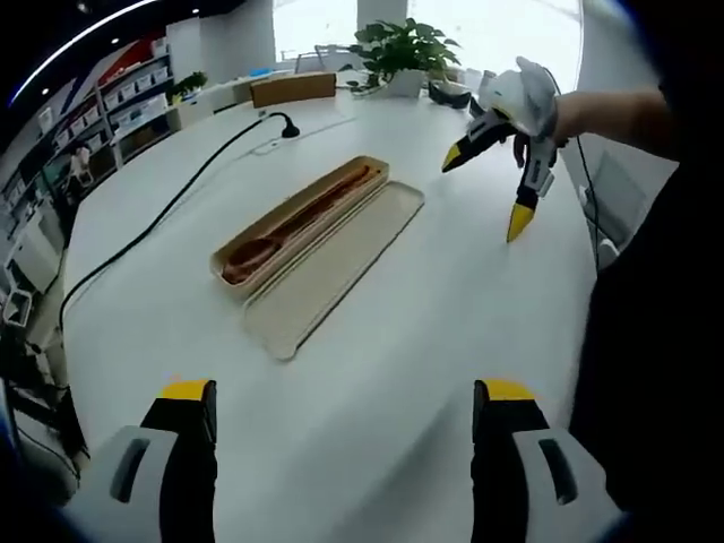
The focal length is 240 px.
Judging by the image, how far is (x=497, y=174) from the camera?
0.346 meters

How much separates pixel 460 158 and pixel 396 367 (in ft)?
0.913

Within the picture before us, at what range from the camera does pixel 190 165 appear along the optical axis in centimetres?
36.1

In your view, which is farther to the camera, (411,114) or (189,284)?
(411,114)

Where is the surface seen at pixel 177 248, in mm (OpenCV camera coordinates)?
(-205, -30, 224)

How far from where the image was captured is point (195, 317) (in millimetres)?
175

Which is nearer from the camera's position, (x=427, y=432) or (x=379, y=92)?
(x=427, y=432)

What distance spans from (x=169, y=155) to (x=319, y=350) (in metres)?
0.637

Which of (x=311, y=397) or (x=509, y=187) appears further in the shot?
(x=509, y=187)

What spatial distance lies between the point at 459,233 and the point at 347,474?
24.8cm

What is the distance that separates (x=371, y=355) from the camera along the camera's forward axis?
0.163 meters

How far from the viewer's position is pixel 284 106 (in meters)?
0.597

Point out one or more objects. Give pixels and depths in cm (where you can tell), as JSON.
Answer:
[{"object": "white table", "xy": [373, 361], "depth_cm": 16.0}, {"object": "brown wooden spoon", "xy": [247, 259], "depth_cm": 18.9}, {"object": "black power cable", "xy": [169, 203]}, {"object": "potted plant", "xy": [402, 44]}, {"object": "beige cutlery case", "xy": [298, 221], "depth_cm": 23.2}, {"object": "brown box", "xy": [291, 88], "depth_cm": 61.7}]

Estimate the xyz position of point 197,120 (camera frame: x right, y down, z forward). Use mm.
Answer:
(-1735, -1716, 1837)

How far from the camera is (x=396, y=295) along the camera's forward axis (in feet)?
0.637

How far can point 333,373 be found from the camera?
0.155 metres

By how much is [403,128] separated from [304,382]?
1.704 feet

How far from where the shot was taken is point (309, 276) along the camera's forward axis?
0.202 m
